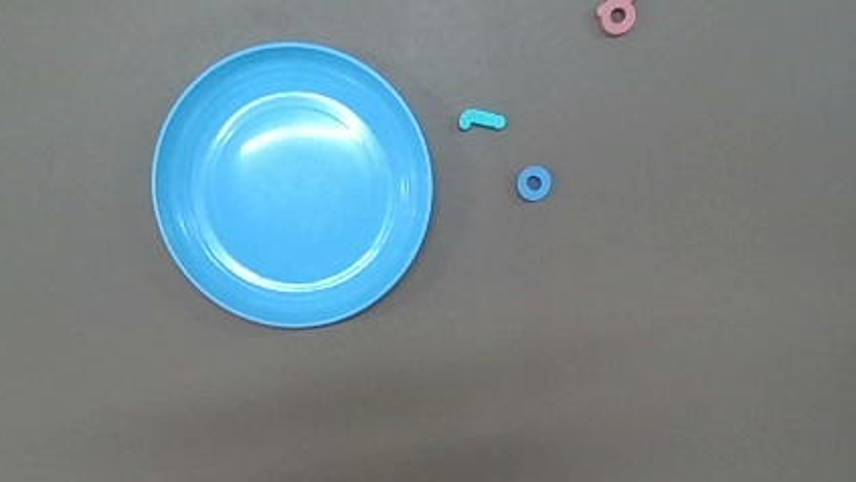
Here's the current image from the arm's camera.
Am I right that the blue plate is wider than 92mm? Reply YES or NO. -> YES
